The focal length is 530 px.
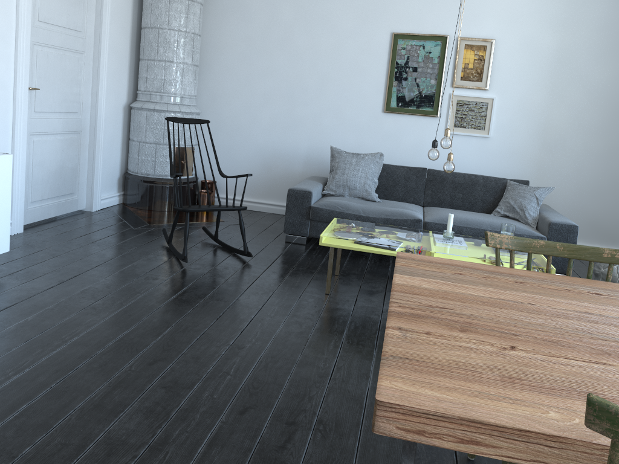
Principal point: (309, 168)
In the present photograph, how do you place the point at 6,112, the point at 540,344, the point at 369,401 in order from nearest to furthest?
the point at 540,344, the point at 369,401, the point at 6,112

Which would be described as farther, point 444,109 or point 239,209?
point 444,109

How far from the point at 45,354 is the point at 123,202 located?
3.41 m

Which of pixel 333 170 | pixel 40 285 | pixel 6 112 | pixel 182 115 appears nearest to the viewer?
pixel 40 285

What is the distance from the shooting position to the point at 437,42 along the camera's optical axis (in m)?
5.36

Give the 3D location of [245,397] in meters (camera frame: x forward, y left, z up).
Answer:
(2.17, 0.26, -0.93)

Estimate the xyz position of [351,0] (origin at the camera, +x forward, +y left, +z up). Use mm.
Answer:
(5486, -433, 1735)

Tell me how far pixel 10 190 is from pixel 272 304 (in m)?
1.76

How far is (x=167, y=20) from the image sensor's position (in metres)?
5.25

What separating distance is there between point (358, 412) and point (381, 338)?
30.2 inches

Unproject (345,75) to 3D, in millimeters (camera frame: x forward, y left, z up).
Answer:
(5566, -376, 977)

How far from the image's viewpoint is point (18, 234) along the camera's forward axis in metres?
4.11

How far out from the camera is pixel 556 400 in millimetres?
950

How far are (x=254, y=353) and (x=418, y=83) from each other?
12.0 ft

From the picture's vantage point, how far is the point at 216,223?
433 centimetres

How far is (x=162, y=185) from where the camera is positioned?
5.38m

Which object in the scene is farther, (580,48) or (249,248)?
(580,48)

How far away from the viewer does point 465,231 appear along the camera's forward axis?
431 centimetres

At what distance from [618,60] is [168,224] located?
4.50 meters

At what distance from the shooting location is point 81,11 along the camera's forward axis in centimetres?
470

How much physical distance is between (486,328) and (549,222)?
3323 mm

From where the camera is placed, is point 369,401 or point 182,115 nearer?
point 369,401

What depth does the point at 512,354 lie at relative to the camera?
3.71 feet
